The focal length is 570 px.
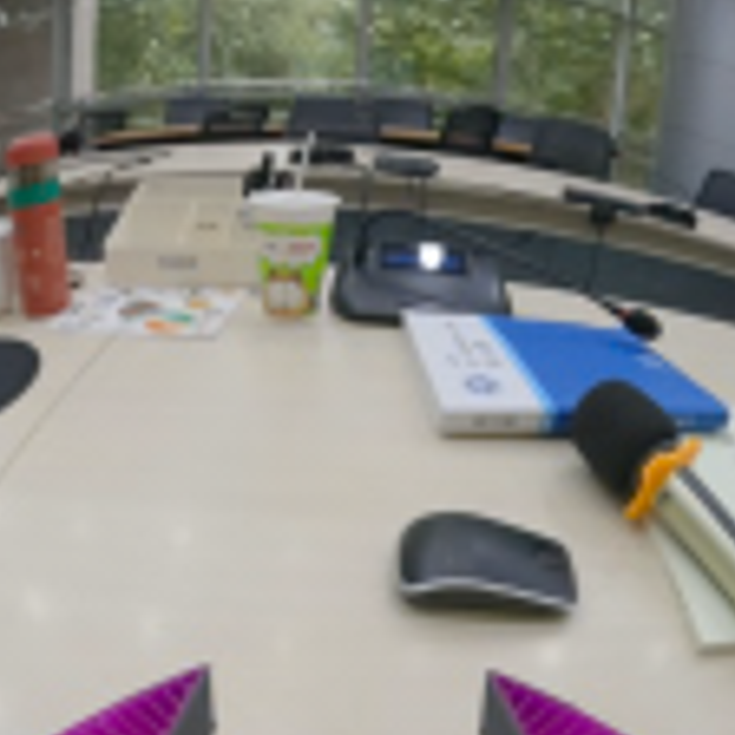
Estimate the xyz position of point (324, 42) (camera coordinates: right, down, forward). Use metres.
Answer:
(-0.349, -2.979, 4.581)

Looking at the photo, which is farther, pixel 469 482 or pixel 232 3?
pixel 232 3

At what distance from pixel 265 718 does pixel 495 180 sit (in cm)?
183.2

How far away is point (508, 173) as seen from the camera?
2019mm

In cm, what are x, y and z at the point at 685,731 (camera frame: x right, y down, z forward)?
(17.1, 18.0, 21.9)

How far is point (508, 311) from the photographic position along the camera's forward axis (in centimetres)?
66.2

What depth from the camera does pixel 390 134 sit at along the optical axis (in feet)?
10.872

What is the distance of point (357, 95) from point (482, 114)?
8.138 ft

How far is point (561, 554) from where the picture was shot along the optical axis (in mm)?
313

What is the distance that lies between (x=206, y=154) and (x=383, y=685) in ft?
6.958

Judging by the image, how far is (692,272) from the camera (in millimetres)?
2064

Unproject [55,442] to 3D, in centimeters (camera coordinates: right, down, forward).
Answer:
(-24.3, 5.1, 39.9)

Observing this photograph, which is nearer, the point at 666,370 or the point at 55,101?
the point at 666,370

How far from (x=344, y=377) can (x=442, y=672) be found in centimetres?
30.7

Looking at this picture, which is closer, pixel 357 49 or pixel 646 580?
pixel 646 580

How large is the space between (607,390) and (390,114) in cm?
464.3

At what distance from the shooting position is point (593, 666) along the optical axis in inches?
10.29

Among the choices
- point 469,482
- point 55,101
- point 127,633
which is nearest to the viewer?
point 127,633

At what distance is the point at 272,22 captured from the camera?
14.602 ft

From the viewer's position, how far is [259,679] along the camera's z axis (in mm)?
243

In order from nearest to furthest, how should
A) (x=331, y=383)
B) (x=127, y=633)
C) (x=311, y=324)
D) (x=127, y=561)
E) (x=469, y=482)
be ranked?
(x=127, y=633)
(x=127, y=561)
(x=469, y=482)
(x=331, y=383)
(x=311, y=324)

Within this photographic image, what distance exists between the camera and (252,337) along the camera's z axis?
58.2 centimetres

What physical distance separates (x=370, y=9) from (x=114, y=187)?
3949 mm
